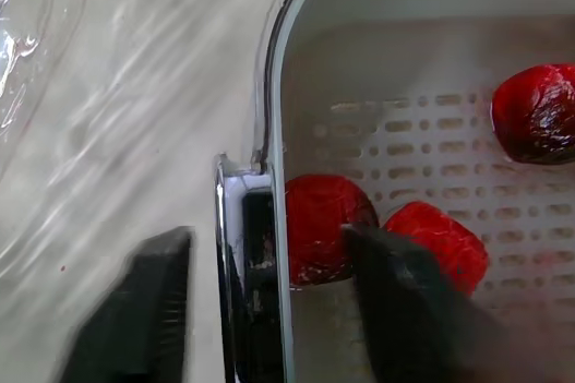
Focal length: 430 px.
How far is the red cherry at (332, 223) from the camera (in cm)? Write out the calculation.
Actual size: about 2.8 cm
Edges: (330, 175), (335, 279)
Size in pixels = sqrt((335 - 330)^2 + (279 - 175)^2) = 104 px
Depth = focal length * actual size / size in pixels = 430 * 2.8 / 104 = 11.6 cm
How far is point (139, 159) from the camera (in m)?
0.16
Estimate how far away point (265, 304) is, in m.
0.08
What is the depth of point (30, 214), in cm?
15.3
